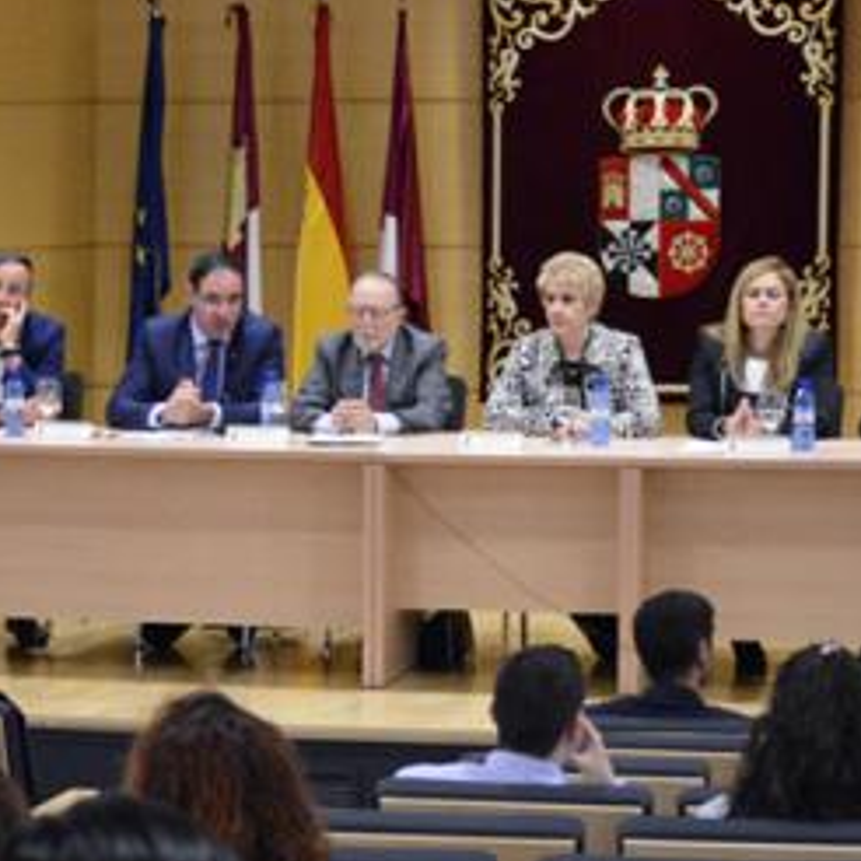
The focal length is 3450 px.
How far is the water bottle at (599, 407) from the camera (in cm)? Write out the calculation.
Opposite edges: (599, 368), (599, 446)
True size: about 22.8 cm
Size in pixels = 446 - 368 = 78 px
Depth = focal length * true size / size in pixels = 3450 * 22.8 / 78 = 1008.5 cm
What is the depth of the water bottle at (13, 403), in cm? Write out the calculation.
Opposite edges: (15, 360), (14, 436)
True size: about 23.4 cm
Size in pixels = sqrt((15 - 14)^2 + (436 - 360)^2) = 76 px
Depth = focal length * true size / size in pixels = 3450 * 23.4 / 76 = 1062.2 cm
